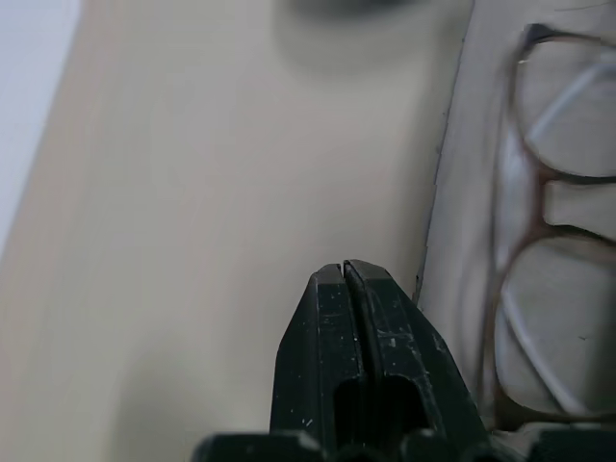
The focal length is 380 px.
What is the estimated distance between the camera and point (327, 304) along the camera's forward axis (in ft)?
0.241

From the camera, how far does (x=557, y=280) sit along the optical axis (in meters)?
0.112

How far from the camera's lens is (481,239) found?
12.3cm

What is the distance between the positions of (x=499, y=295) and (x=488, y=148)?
5.0 cm

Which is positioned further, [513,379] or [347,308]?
[513,379]

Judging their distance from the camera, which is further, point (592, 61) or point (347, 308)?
point (592, 61)

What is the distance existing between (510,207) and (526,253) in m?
0.016

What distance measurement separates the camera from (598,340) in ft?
0.339

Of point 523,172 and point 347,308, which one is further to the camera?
point 523,172

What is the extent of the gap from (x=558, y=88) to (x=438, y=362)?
113 mm

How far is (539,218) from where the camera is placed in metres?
0.119

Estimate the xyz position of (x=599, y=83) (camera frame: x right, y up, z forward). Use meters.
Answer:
(0.096, 0.049, 0.123)

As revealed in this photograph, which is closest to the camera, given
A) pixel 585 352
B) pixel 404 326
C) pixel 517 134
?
pixel 404 326

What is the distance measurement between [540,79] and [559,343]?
86mm

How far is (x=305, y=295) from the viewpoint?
0.261 ft

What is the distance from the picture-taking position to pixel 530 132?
0.414ft

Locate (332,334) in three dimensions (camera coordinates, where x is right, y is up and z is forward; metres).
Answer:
(0.004, -0.018, 0.067)

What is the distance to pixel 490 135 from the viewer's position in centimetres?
13.0

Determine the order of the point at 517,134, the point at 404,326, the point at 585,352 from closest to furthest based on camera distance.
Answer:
the point at 404,326
the point at 585,352
the point at 517,134

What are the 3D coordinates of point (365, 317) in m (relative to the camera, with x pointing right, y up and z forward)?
(0.011, -0.016, 0.071)

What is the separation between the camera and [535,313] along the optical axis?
11.1 cm

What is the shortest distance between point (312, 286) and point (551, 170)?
9.3 centimetres

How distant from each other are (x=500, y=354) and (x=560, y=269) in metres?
0.031
